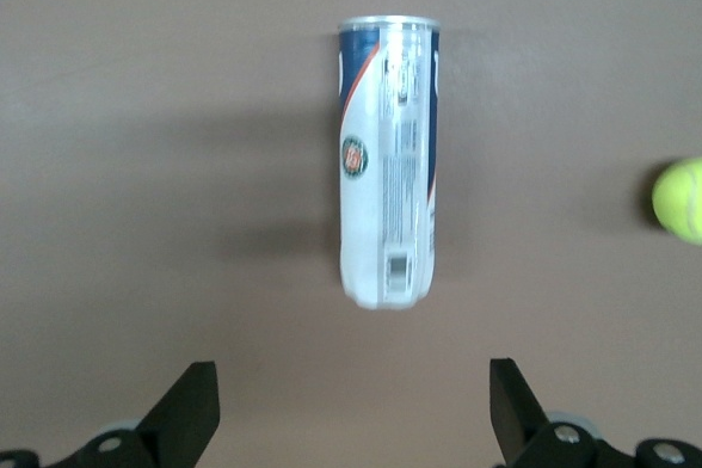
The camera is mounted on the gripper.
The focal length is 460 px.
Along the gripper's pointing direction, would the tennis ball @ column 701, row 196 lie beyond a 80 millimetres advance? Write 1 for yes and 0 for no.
1
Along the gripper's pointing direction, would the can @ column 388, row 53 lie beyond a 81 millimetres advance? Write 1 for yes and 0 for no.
1
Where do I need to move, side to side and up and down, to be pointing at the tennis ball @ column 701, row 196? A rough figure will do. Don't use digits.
Right by two hundred forty-nine millimetres, up by forty-one millimetres.
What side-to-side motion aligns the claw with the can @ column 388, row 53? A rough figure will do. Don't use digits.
Right by fifteen millimetres.
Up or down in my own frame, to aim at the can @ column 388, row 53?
Up.
